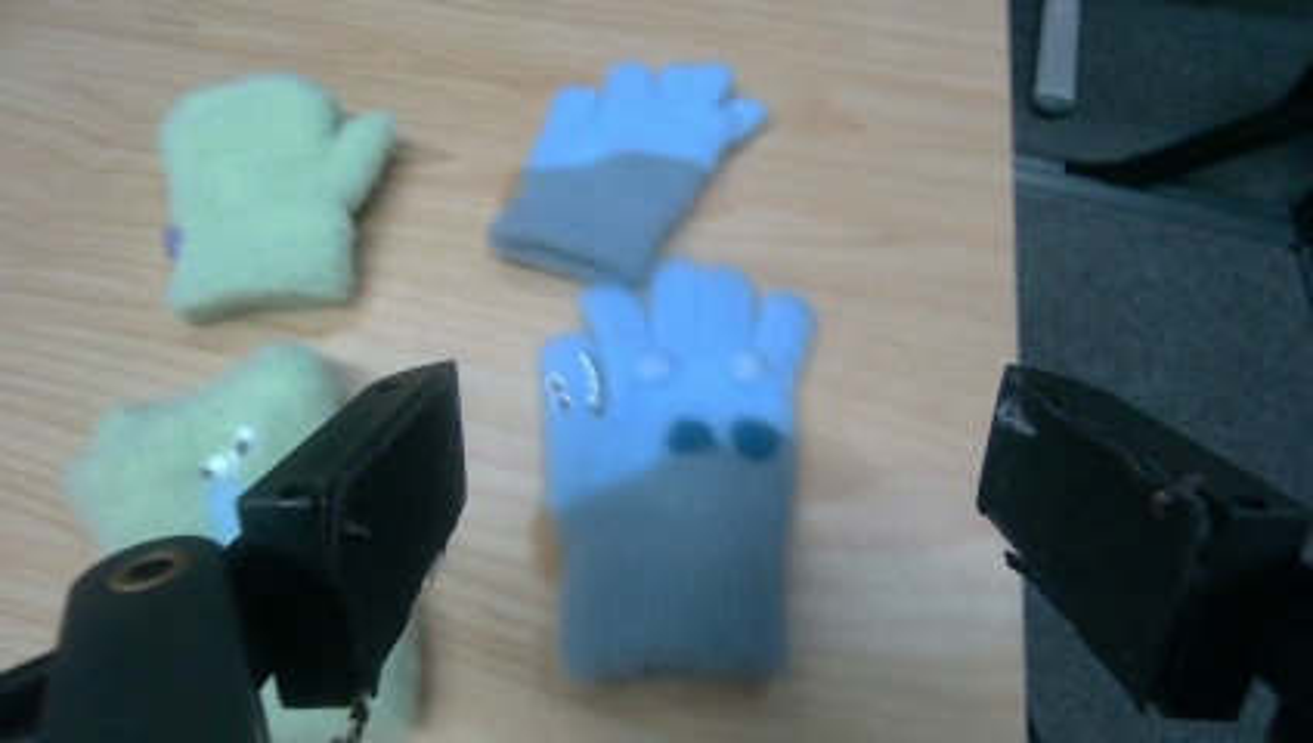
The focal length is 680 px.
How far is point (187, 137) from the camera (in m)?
0.254
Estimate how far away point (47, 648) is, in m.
0.174
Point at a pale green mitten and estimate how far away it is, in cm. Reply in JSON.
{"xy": [181, 453], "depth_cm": 17.7}
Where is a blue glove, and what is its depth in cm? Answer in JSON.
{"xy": [636, 140], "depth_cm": 26.4}
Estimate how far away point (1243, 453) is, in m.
1.060
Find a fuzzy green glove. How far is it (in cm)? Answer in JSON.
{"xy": [270, 162], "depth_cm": 24.8}
